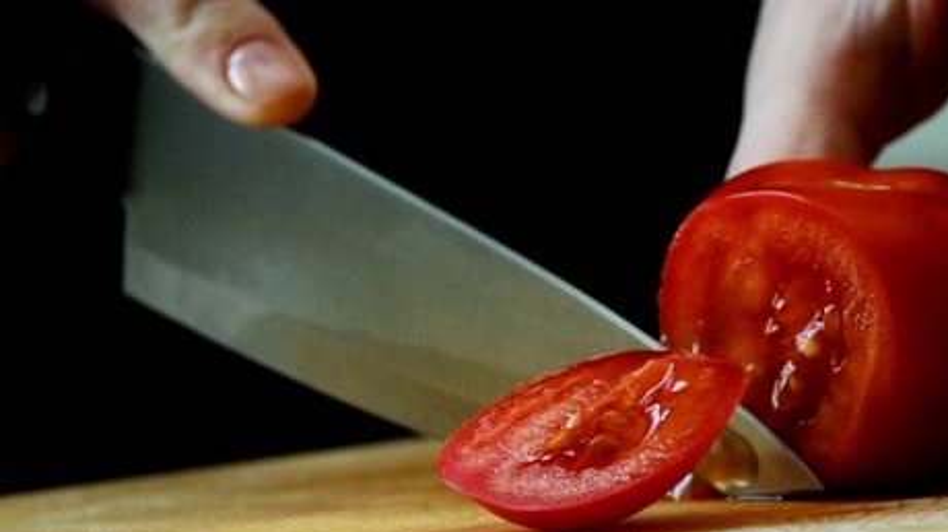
What's the straight distance from the sliced tomato on board at (854, 318) over to the cut tomato half at (594, 438)? Report lengths in m. Reply in plain English.

The 3D distance between the sliced tomato on board at (854, 318) and the cut tomato half at (594, 438) comes to 0.047 meters.

In this picture, how far from the camera is the sliced tomato on board at (854, 318)? Report lengths in m. Reply in plain English.

Seen from the camera, the sliced tomato on board at (854, 318) lies at a depth of 0.431 meters.

Can you tell how far point (151, 271) is from the camera? Report lengths in m. Reply in plain English.

Seen from the camera, point (151, 271) lies at a depth of 0.524 meters.

Along the viewing direction, how far away is the knife? Report lengths in m. Reply in plain English.

The knife appears at a camera distance of 0.497 meters.

What's the z-distance of the cut tomato half at (594, 438) from the camera? Report lengths in m. Reply in plain English.

The z-distance from the camera to the cut tomato half at (594, 438) is 0.414 meters.

how far apart the knife at (365, 281) and point (384, 285)
Report lengths in m. Reply in plain English.

In the real scene, the knife at (365, 281) and point (384, 285) are separated by 0.004 meters, point to point.

How long would a straight line from point (58, 108) to point (229, 434) be? Report lengths in m. Reply in plain English.

Going straight from point (58, 108) to point (229, 434) covers 0.159 meters.

Say whether point (229, 434) sits closer to the lens than point (384, 285) does. Reply YES or NO.

NO

